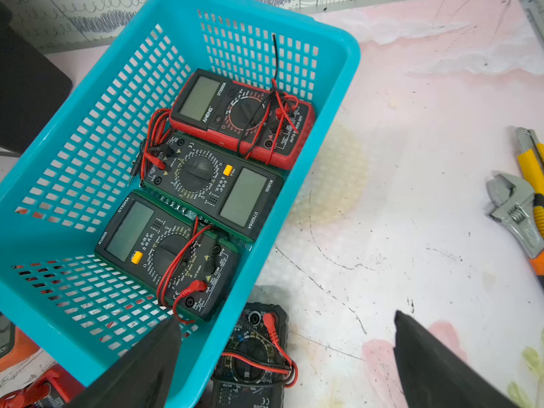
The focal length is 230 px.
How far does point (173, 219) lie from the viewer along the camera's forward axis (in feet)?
0.905

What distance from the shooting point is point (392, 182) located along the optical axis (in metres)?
0.284

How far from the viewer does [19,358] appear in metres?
0.256

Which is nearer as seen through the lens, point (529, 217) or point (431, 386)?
point (431, 386)

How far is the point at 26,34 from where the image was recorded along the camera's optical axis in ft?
1.458

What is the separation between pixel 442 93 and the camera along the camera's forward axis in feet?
1.005

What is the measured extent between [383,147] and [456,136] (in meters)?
0.095

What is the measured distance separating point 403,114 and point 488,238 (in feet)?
0.577

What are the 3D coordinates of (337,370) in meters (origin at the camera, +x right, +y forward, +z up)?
(0.069, 0.241, -0.164)

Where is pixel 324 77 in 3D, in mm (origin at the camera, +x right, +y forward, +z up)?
(62, 264, 139)

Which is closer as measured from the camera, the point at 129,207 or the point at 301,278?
the point at 301,278

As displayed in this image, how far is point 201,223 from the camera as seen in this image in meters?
0.287

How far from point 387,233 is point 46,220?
0.388m

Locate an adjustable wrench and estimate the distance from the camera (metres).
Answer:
(524, 218), 0.242 metres

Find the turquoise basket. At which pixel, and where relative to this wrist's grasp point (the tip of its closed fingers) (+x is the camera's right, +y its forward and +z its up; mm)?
(101, 141), offset (-210, 187, 119)

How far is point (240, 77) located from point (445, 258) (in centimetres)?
34.6

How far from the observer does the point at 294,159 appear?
0.912 feet

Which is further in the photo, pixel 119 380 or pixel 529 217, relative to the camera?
pixel 529 217

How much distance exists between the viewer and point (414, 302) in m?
0.246

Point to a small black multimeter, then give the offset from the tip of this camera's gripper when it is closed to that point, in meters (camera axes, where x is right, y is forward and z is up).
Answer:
(252, 352), offset (-0.023, 0.128, -0.085)
